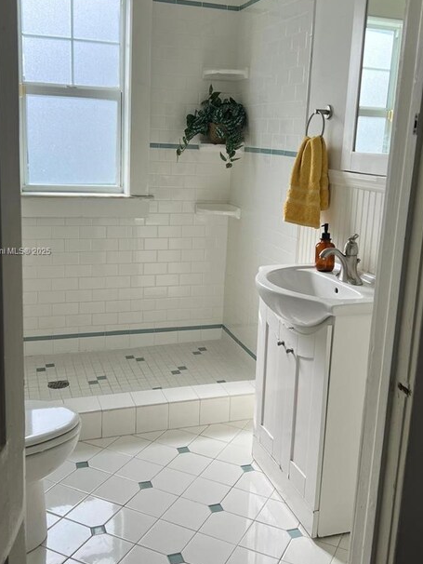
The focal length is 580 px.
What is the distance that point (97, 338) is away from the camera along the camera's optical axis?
3.98 m

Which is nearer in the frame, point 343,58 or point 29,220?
point 343,58

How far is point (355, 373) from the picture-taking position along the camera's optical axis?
2.15 metres

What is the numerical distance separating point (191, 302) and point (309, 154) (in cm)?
171

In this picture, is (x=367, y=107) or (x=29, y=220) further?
(x=29, y=220)

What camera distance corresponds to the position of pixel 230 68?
3810 millimetres

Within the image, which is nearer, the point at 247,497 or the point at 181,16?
the point at 247,497

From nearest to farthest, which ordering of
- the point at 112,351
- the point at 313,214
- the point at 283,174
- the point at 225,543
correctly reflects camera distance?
the point at 225,543
the point at 313,214
the point at 283,174
the point at 112,351

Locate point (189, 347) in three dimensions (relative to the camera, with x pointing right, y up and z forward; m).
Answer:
(-0.15, -0.46, 4.12)

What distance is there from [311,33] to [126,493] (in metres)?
2.31

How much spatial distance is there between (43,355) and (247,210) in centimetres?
164

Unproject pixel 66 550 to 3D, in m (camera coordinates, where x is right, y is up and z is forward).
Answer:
(-0.53, -0.97, 2.19)

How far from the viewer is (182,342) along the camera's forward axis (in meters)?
4.18

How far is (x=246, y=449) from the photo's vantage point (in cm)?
291

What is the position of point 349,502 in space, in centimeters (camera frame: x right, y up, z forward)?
(53, -85, 228)

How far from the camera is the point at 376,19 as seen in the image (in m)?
2.33

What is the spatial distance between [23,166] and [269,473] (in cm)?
233

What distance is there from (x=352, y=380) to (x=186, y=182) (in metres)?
2.16

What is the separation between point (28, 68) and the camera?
3486 millimetres

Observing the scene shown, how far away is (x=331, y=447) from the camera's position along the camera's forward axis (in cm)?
218

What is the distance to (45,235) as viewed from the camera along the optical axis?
3696mm

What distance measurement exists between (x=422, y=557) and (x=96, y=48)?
3.25 m

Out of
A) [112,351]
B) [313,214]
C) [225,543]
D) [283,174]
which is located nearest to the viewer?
[225,543]
